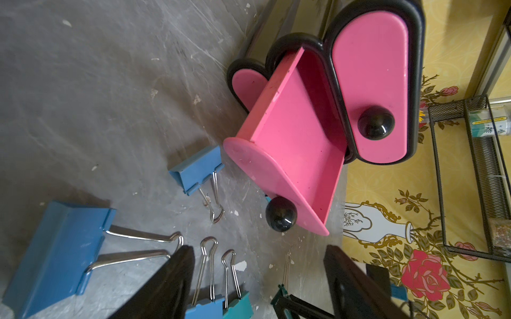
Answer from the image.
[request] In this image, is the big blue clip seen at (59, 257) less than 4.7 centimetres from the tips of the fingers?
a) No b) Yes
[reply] a
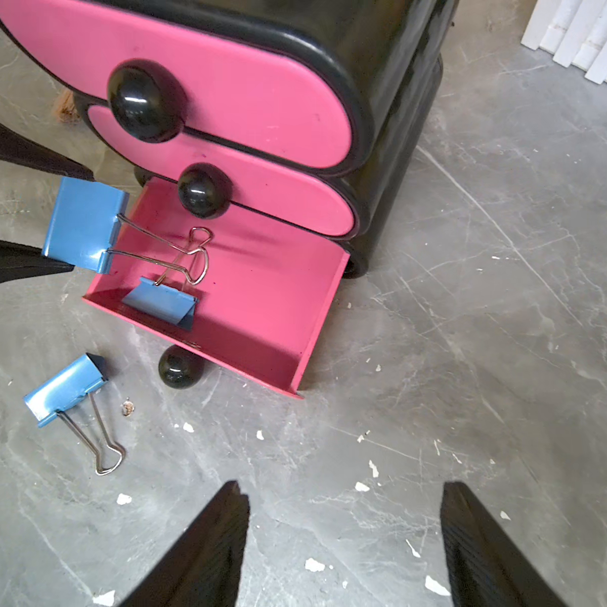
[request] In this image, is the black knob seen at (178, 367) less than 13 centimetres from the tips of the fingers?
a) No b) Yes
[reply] a
